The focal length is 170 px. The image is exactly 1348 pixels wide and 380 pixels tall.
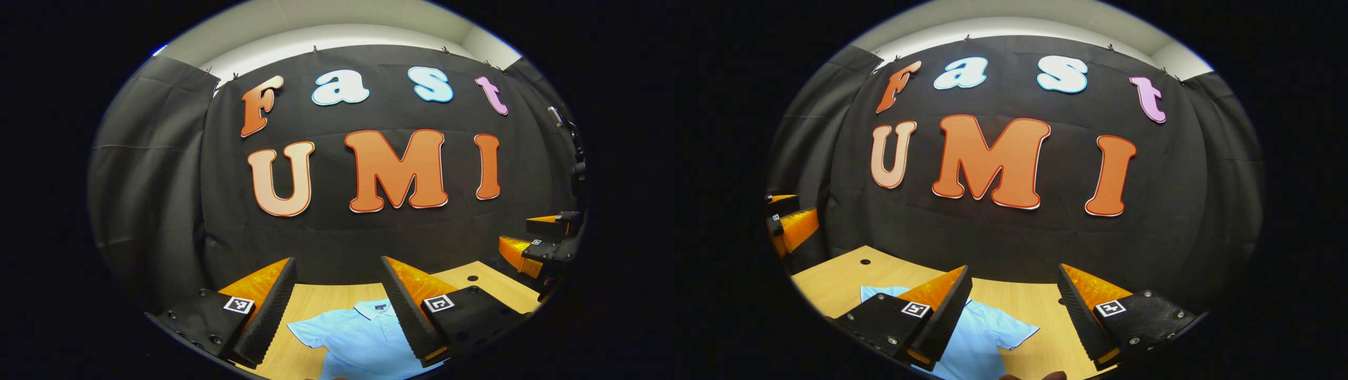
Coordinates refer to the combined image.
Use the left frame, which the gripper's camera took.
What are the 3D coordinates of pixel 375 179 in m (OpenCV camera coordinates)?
(0.139, -0.060, 0.598)

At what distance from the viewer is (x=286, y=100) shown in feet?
2.072

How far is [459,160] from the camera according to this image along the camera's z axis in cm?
54.6

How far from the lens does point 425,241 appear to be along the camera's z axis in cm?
59.4

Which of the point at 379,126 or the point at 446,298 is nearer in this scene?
the point at 446,298

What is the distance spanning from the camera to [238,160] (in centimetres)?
66.9

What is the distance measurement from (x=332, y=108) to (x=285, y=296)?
2.316 ft

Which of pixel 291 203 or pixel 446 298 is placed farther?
pixel 291 203

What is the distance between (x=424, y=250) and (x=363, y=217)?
314mm

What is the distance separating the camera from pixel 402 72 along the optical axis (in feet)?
1.817

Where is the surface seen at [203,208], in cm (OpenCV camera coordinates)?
(-68.3, 9.1, 66.4)

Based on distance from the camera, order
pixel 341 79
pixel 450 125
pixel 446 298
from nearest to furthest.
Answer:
pixel 446 298 → pixel 450 125 → pixel 341 79

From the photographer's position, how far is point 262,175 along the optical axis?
0.651m

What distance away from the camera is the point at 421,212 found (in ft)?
1.930

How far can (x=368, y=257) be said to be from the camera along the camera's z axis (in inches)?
25.17

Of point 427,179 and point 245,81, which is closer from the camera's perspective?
point 427,179

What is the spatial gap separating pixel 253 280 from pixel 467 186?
2.549 feet

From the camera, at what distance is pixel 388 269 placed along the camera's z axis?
0.123m

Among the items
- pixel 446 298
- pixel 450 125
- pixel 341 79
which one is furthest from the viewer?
pixel 341 79

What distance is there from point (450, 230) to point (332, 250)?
51.6cm

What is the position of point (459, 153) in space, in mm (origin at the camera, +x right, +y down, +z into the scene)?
(508, -187, 544)

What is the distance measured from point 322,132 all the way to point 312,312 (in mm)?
782

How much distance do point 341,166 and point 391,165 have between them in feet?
0.603
